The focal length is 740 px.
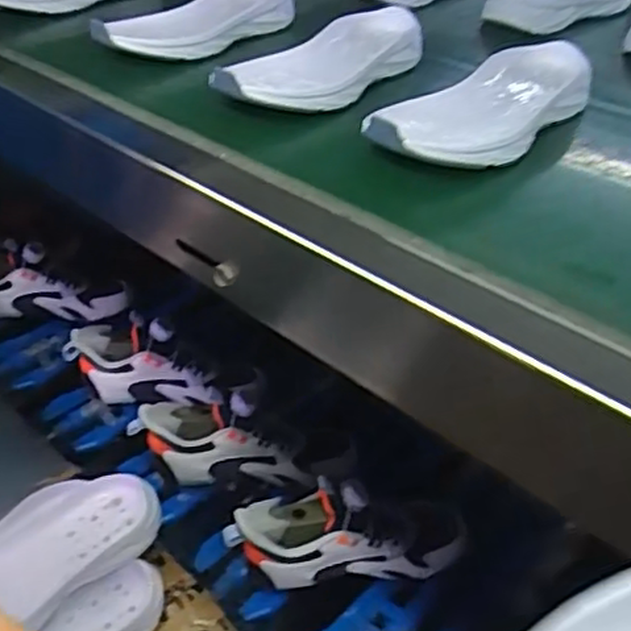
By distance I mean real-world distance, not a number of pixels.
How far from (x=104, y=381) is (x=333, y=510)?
328mm

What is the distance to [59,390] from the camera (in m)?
0.885

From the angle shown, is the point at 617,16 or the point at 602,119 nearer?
the point at 602,119

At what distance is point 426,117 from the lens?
1.723 feet

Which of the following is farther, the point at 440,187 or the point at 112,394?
the point at 112,394

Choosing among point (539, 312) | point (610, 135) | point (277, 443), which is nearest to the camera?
point (539, 312)

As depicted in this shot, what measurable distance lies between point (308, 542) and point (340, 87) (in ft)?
1.272

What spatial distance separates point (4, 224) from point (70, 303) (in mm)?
184

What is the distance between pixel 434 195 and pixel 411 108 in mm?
78

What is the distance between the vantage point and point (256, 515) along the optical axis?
2.162 ft

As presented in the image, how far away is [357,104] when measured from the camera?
0.585 m

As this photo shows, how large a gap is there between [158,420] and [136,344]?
0.120 m

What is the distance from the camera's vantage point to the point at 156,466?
2.603ft

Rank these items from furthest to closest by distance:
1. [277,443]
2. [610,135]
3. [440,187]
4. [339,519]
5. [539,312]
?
[277,443]
[339,519]
[610,135]
[440,187]
[539,312]

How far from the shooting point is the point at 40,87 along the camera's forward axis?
60.3 cm

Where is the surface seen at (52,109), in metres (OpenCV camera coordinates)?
(-0.205, -0.160, 0.560)

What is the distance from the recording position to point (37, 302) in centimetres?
95.8

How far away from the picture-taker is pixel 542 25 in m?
0.723

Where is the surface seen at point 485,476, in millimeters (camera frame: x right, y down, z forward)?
(168, 159, 759)

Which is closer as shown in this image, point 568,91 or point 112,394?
point 568,91

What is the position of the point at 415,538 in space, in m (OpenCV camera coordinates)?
(0.092, 0.205, 0.705)

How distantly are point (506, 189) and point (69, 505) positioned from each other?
0.463 m

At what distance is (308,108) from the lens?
55.8cm
